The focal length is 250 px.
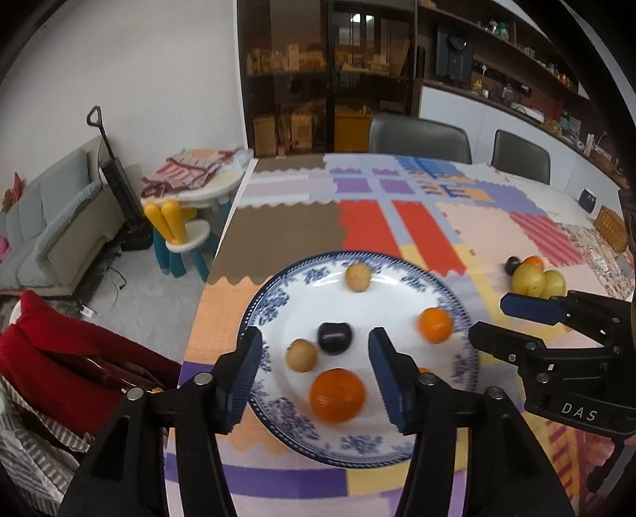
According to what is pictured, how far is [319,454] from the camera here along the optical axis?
0.433 ft

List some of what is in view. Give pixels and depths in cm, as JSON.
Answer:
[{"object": "blue-and-white plate", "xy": [421, 274], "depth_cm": 25.3}, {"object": "dark plum", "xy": [335, 337], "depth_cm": 18.9}, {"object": "tan fruit", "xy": [301, 354], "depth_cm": 18.0}, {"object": "smaller orange", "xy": [435, 324], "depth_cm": 19.1}]

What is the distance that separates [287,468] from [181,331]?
1.111 metres

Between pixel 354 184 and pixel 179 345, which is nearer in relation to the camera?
pixel 354 184

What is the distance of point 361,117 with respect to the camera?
1.030 metres

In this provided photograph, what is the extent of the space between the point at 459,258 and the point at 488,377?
0.169m

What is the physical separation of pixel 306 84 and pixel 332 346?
50.83 inches

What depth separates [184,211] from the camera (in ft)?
3.515

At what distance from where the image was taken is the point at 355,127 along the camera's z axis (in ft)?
3.497

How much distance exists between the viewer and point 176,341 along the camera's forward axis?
0.996 meters

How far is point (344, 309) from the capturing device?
234 millimetres

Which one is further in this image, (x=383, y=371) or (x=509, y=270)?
(x=509, y=270)

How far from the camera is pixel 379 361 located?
0.095 m

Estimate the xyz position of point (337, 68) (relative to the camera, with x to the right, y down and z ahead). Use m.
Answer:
(0.103, -0.950, 0.854)

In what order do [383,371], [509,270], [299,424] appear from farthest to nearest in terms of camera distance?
[509,270] → [299,424] → [383,371]

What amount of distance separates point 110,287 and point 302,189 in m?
1.583

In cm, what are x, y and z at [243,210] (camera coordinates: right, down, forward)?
(-11.7, -9.8, 37.8)

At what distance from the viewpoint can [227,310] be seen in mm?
235
